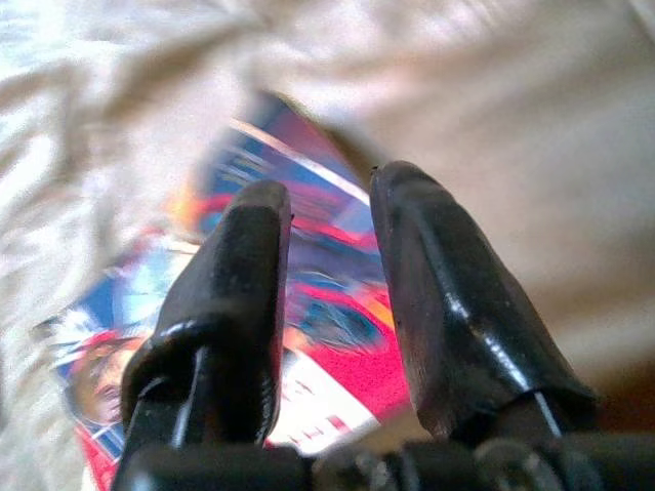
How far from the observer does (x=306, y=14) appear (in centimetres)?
21.7

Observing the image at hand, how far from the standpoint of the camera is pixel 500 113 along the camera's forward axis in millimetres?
160

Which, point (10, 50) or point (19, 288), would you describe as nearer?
point (19, 288)

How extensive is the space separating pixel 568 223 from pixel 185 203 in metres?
0.19

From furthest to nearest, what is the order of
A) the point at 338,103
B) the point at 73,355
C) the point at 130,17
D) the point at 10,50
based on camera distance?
the point at 10,50 → the point at 130,17 → the point at 73,355 → the point at 338,103

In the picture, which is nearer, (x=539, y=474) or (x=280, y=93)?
(x=539, y=474)

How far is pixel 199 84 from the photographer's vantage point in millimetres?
245

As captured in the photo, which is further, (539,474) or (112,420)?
(112,420)

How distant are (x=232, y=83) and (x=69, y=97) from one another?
14.1 cm

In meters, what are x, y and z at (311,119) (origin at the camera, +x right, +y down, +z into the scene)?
(-0.009, -0.062, 0.201)

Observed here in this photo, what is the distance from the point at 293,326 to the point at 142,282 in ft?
0.33

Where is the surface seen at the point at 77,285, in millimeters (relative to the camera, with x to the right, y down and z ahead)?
(-157, 25, 254)

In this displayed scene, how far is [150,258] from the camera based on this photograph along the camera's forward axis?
9.09 inches

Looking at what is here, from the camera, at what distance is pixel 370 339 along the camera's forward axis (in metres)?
0.17

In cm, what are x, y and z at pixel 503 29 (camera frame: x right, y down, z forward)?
(6.9, -8.5, 15.9)

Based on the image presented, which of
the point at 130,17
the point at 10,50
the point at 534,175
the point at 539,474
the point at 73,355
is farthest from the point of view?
the point at 10,50

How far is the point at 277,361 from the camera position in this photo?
67mm

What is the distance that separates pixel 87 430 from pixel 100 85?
8.67 inches

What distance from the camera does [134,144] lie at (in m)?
0.26

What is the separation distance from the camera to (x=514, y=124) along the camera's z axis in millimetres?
157

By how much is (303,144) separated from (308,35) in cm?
6.2

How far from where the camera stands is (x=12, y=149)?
0.30m

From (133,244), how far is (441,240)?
0.22 metres
